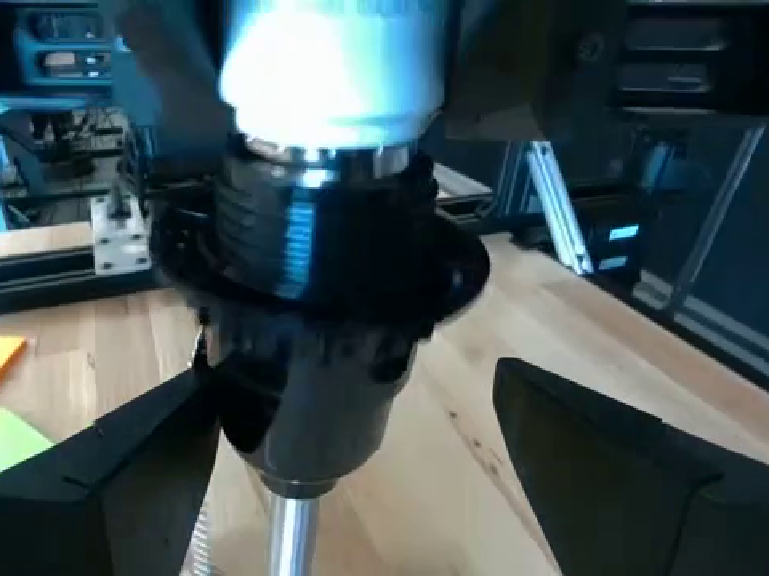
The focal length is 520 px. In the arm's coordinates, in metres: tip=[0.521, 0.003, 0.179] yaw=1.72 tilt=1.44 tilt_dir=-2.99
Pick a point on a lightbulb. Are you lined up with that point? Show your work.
Lightbulb: pixel (324, 64)
Going straight down, the gripper lands: below the image
Gap right in the image ≈ -0.007 m
Gap up in the image ≈ -0.013 m (as if seen from straight overhead; perspective puts the point's pixel above the landing spot)
Image right, in the arm's axes = (cos(yaw), sin(yaw)) = (cos(1.72), sin(1.72)) = (-0.149, 0.989)
Image up, in the arm's axes = (-sin(yaw), cos(yaw)) = (-0.989, -0.149)
Move = gap right × image right + gap up × image up = -0.007 × (-0.149, 0.989) + (-0.013) × (-0.989, -0.149) = (0.014, -0.005) m
Target = tip + move = (0.521, 0.003) + (0.014, -0.005) = (0.535, -0.002) m
Distance to move = √(0.014² + (-0.005)²) = 0.015 m
Lined up (within 0.02 m)? 0.015 < 0.02, so yes
